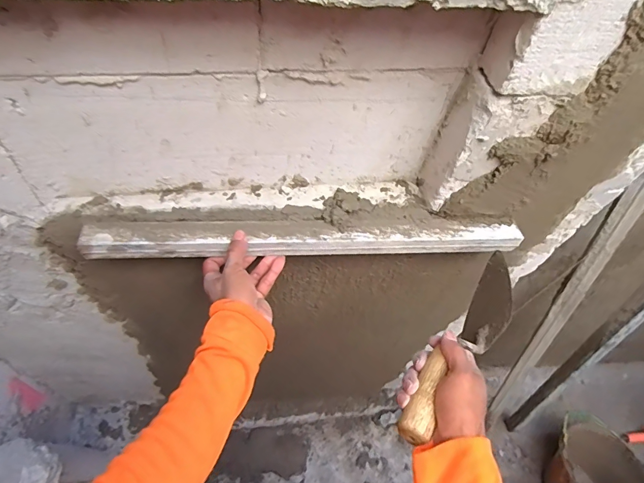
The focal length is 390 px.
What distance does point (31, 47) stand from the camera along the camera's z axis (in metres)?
0.338

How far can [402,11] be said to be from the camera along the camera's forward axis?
386 mm

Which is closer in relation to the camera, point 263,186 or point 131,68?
point 131,68

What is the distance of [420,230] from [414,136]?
0.129 metres

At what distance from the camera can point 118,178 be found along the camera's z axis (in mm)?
484

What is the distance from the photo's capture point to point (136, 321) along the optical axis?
743 millimetres

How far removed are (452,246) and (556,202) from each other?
0.539 feet

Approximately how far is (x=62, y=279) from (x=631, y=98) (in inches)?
31.74

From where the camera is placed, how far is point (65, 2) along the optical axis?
0.292 m

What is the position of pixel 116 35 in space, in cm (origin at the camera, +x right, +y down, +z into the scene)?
(-18.9, -18.9, 34.0)

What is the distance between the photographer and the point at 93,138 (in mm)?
431

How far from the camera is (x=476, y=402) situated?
40.0 centimetres

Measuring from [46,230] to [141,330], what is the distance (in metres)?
0.350

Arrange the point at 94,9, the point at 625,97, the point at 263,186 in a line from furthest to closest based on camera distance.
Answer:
the point at 263,186, the point at 625,97, the point at 94,9

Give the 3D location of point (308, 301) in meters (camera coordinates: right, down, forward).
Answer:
(-0.028, 0.117, 0.759)

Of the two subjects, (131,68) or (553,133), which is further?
(553,133)

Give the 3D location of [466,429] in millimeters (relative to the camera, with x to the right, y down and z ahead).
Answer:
(138, 182, 385)

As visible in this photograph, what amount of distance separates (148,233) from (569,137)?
520 mm

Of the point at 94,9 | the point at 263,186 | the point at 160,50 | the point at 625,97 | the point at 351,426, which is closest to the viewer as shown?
the point at 94,9

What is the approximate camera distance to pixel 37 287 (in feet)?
2.010

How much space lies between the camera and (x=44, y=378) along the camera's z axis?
3.181 feet

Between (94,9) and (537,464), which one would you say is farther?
(537,464)

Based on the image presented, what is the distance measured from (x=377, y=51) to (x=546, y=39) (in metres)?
0.154
